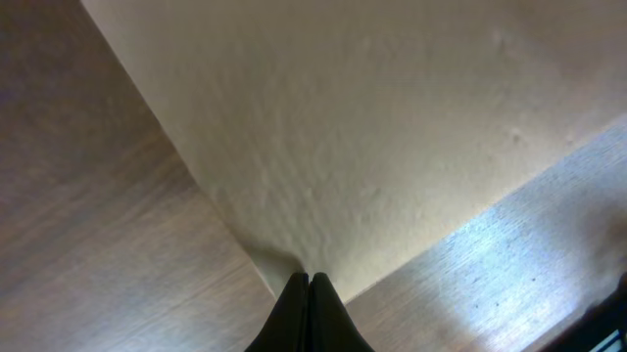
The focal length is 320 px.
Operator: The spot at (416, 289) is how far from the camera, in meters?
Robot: 0.248
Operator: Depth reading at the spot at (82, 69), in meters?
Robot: 0.161
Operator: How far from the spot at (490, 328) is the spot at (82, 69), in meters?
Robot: 0.354
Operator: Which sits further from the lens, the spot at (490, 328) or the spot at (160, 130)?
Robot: spot at (490, 328)
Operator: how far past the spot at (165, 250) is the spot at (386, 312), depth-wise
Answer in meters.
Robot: 0.054
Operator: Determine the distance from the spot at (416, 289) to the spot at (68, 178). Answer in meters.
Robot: 0.243
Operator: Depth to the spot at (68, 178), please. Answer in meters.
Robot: 0.169
